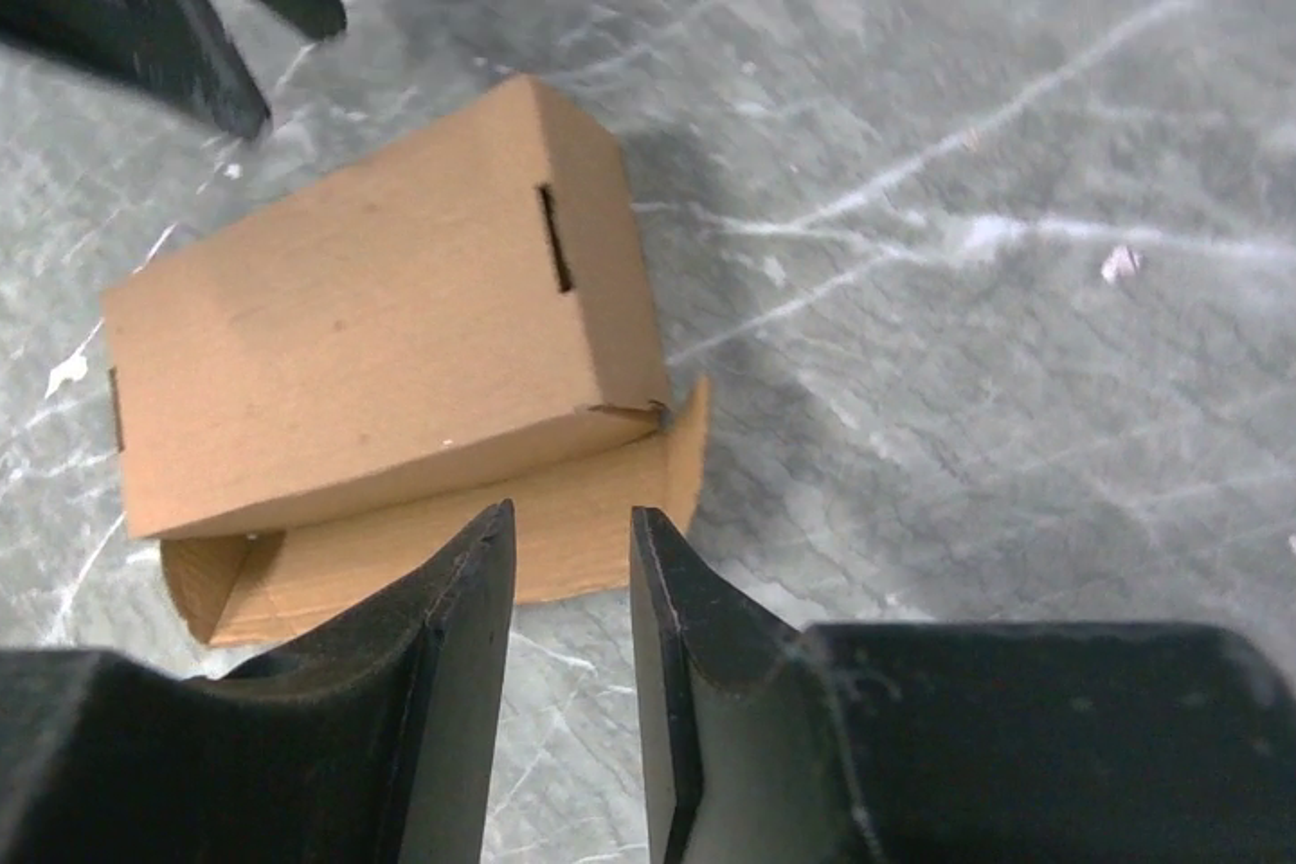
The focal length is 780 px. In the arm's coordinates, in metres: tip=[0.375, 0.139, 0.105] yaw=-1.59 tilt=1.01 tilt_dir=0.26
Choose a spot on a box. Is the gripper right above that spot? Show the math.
Box: pixel (389, 369)
Spot straight below the gripper: (711, 512)
Gap right in the picture ≈ -0.077 m
Gap up in the picture ≈ 0.041 m
Picture right, in the arm's axes = (cos(yaw), sin(yaw)) = (cos(-1.59), sin(-1.59)) = (-0.019, -1.000)
Picture up, in the arm's axes = (-sin(yaw), cos(yaw)) = (1.000, -0.019)
Move = gap right * picture right + gap up * picture up = -0.077 * (-0.019, -1.000) + 0.041 * (1.000, -0.019) = (0.042, 0.076) m
New position = tip + move = (0.375, 0.139) + (0.042, 0.076) = (0.417, 0.215) m
Distance to move = sqrt(0.042^2 + 0.076^2) = 0.087 m
Lined up (within 0.02 m)? 0.087 >= 0.02, so no
